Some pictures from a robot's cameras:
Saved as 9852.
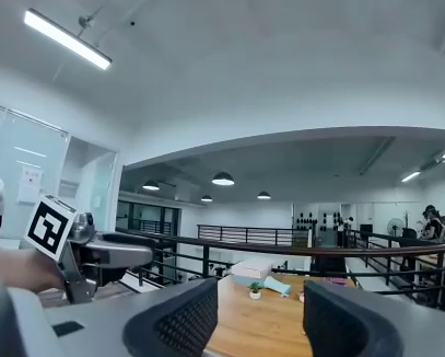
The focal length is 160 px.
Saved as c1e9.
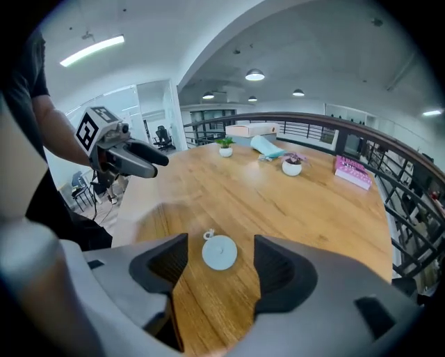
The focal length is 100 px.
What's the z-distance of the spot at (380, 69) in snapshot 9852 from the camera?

1.20 m

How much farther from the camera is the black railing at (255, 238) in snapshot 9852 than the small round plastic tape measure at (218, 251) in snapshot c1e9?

6.96 m

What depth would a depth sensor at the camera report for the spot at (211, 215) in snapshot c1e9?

0.21 m

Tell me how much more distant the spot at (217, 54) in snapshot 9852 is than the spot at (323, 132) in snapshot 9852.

1.02 m

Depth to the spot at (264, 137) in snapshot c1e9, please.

0.64 m

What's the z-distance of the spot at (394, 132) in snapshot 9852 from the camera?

1.06 m

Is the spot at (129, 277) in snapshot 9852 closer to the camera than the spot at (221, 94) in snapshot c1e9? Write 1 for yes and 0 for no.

1

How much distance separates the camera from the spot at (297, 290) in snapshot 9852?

0.85 m

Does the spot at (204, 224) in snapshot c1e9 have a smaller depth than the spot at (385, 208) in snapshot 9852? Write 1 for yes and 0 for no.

1

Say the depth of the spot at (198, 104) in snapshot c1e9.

4.61 m

